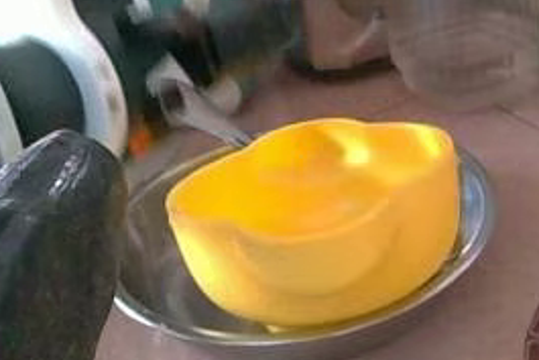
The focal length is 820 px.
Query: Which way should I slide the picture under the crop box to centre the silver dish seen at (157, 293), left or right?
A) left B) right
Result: B)
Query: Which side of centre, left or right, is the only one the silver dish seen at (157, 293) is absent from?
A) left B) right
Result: B)
